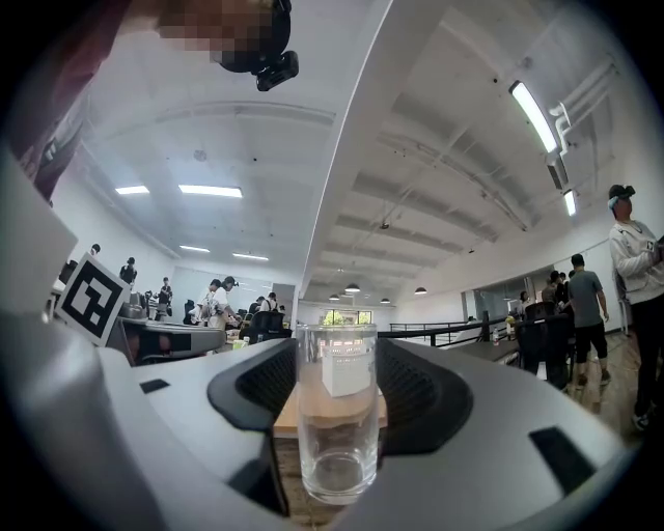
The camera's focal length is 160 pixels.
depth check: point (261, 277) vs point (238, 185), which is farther point (261, 277)
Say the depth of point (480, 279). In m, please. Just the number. 4.3
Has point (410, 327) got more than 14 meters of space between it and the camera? no
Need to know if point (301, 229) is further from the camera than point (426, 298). no
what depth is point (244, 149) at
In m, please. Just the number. 2.1
